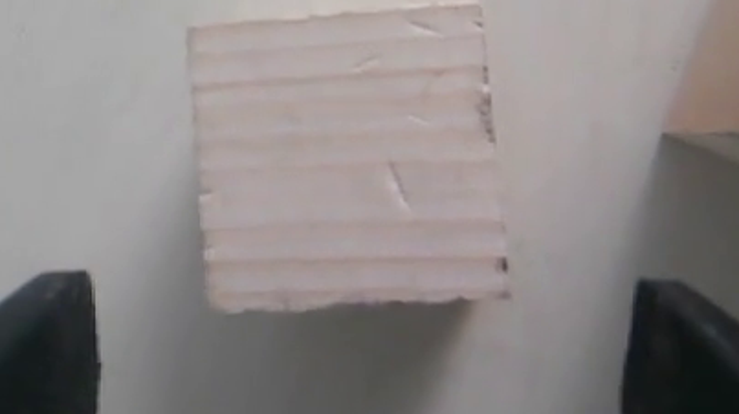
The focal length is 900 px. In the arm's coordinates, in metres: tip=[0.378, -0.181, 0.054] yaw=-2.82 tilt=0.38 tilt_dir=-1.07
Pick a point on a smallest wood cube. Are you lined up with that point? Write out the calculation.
Smallest wood cube: pixel (347, 132)
Going straight down, the gripper lands at: (382, 303)
Gap right in the picture ≈ -0.006 m
Gap up in the picture ≈ 0.027 m
Picture right, in the arm's axes = (cos(yaw), sin(yaw)) = (cos(-2.82), sin(-2.82)) = (-0.949, -0.316)
Picture up, in the arm's axes = (-sin(yaw), cos(yaw)) = (0.316, -0.949)
Move = gap right × picture right + gap up × picture up = -0.006 × (-0.949, -0.316) + 0.027 × (0.316, -0.949) = (0.014, -0.024) m
Goal = tip + move = (0.378, -0.181) + (0.014, -0.024) = (0.392, -0.205) m
Distance to move = √(0.014² + (-0.024)²) = 0.028 m
Lined up (within 0.02 m)? 0.028 ≥ 0.02, so no
